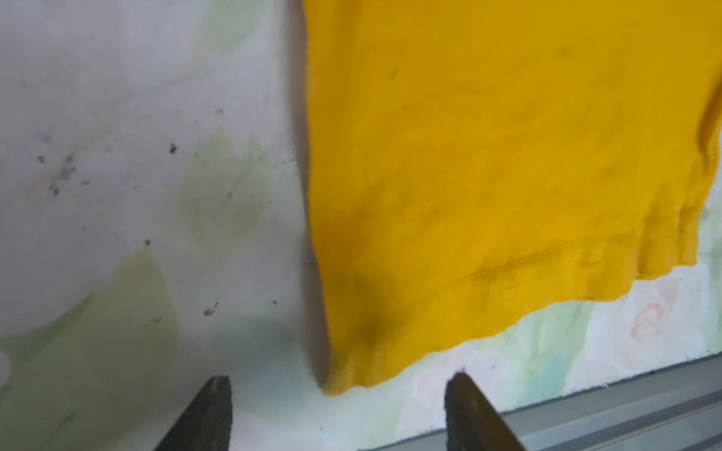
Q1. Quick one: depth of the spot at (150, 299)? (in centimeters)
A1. Somewhere near 9.3 centimeters.

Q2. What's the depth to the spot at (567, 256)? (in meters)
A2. Roughly 0.150 meters.

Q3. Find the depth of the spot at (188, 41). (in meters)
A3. It's about 0.079 meters away.

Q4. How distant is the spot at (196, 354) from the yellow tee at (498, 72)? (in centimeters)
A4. My estimate is 10.5 centimeters.

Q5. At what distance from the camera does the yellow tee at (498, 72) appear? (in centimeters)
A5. 11.1 centimeters.

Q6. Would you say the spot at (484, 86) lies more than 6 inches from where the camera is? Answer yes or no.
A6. No

